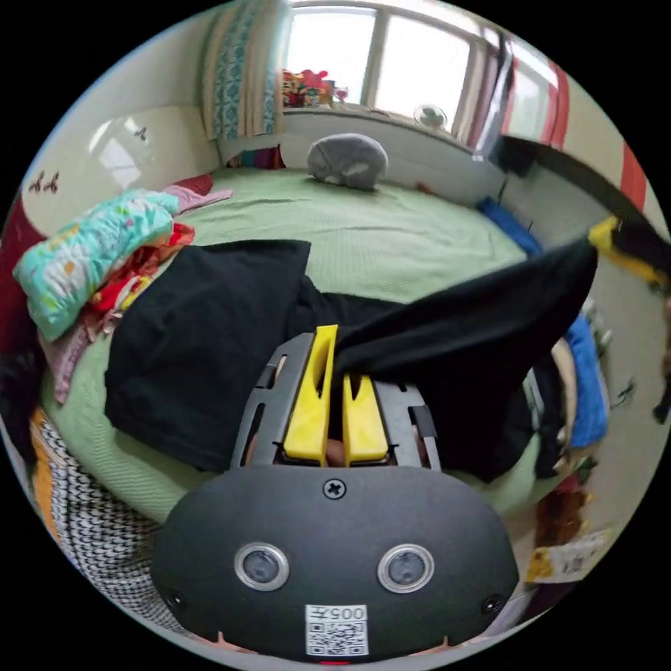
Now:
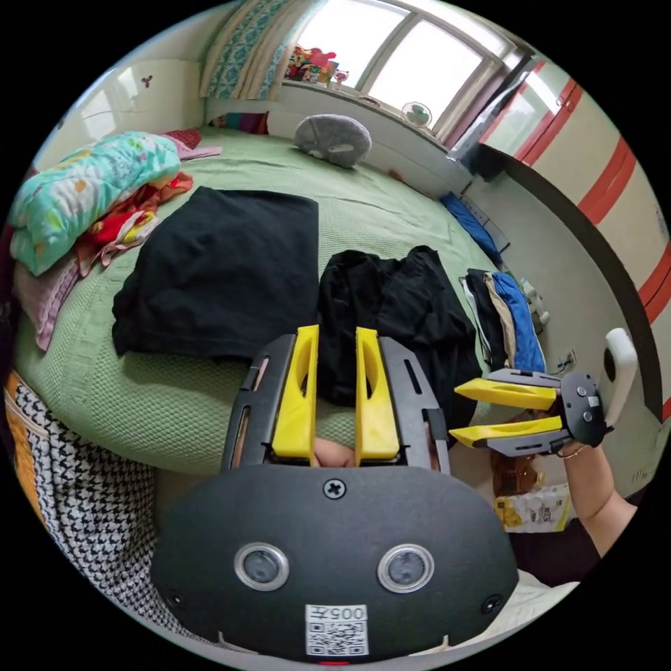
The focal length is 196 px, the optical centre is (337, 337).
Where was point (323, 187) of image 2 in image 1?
[335, 218]
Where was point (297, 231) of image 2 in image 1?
[271, 289]
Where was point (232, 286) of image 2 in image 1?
[186, 374]
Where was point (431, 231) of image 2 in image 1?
[468, 248]
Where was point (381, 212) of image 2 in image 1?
[402, 236]
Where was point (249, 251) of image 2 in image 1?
[208, 328]
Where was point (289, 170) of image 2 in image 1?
[298, 204]
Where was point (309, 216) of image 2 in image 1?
[293, 264]
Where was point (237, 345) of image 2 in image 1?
[183, 443]
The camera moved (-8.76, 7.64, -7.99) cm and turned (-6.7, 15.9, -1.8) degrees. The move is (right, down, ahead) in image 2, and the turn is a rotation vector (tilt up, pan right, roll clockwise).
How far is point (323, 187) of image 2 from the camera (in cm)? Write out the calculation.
Same point in image 1: (335, 218)
Lens distortion: too large to triangulate
Estimated depth ≈ 50.2 cm
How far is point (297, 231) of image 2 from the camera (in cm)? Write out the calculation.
Same point in image 1: (271, 289)
Lens distortion: too large to triangulate
Estimated depth ≈ 29.2 cm
